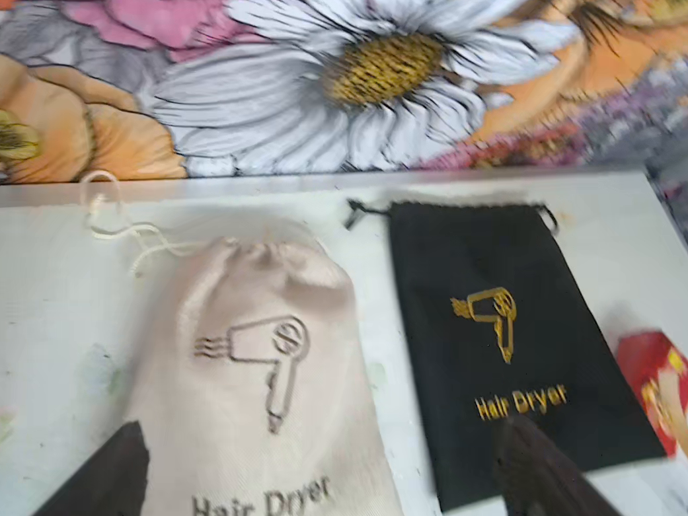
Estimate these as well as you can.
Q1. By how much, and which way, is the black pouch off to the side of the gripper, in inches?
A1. Approximately 6.8 inches to the right.

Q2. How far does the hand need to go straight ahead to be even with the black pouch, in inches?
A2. Approximately 10.6 inches.

